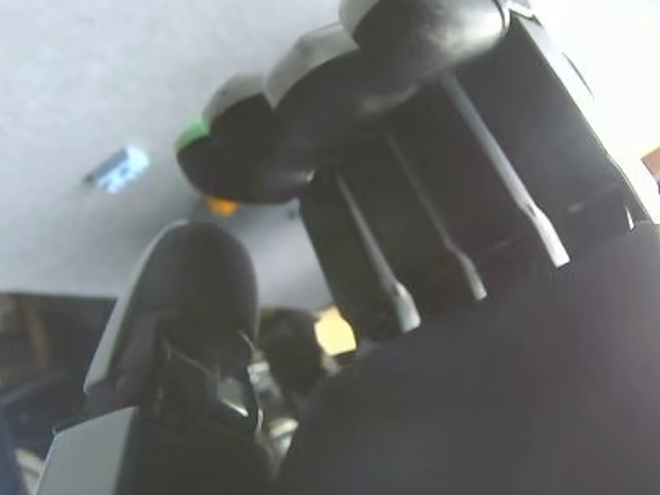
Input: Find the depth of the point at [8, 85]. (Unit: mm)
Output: 277 millimeters.
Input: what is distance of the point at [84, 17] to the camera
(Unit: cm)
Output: 25.9 centimeters.
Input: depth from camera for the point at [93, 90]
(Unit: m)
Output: 0.302 meters.
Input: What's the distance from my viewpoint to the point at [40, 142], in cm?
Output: 31.9 centimeters.
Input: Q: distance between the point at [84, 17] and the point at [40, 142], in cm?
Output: 8.9 centimeters.
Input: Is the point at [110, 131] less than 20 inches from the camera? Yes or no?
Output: Yes.
